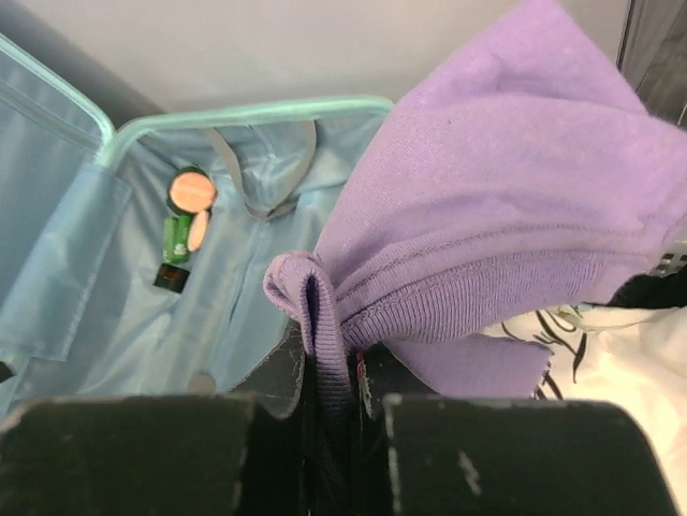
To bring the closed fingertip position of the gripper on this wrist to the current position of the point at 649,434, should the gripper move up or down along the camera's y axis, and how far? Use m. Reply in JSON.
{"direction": "down", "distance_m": 0.086}

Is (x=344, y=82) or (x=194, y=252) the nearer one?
(x=344, y=82)

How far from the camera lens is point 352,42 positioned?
0.44m

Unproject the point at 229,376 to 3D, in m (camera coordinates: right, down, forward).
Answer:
(-0.129, 0.135, 0.480)

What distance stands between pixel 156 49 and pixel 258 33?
6.00 inches

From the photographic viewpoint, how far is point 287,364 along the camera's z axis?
93mm

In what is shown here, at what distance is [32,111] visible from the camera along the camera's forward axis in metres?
0.52

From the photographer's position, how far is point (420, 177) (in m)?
0.12

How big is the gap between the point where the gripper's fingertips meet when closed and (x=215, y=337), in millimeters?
397

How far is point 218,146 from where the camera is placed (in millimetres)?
534

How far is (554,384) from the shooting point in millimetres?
266

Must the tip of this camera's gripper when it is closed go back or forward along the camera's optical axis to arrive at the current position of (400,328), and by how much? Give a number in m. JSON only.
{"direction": "back", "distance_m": 0.042}

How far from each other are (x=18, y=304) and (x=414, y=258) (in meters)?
0.55

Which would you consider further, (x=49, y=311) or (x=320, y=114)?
(x=49, y=311)

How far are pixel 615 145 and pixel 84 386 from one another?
614 mm

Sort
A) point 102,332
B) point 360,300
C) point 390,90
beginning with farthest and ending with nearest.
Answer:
point 102,332 → point 390,90 → point 360,300

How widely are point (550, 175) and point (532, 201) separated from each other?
0.01 metres

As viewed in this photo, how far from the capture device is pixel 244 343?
19.23 inches

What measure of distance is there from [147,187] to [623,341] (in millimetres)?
581

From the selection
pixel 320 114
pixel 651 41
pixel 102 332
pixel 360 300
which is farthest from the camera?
pixel 102 332

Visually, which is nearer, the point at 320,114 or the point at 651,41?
the point at 651,41

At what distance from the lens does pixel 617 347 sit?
27.5 centimetres

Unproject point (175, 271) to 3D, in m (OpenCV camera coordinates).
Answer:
(-0.213, 0.016, 0.535)

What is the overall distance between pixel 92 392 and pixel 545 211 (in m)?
0.59

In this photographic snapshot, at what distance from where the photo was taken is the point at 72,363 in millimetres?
522

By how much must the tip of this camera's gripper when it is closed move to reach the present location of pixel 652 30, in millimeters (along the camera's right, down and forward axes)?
(250, -203, 183)

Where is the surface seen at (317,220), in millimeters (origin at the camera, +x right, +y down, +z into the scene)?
(-28, -44, 490)
